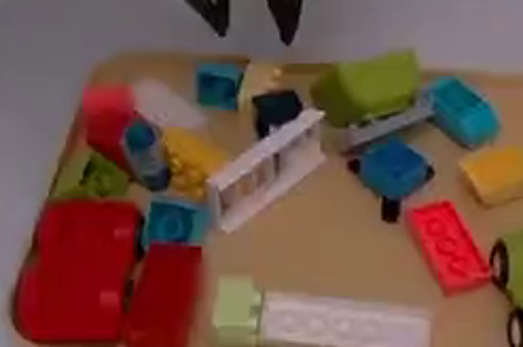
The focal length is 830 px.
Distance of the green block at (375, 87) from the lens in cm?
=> 56.1 cm
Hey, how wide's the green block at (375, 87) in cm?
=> 3.7 cm
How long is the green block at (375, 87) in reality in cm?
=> 7.6 cm
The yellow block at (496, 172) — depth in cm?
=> 56.1 cm
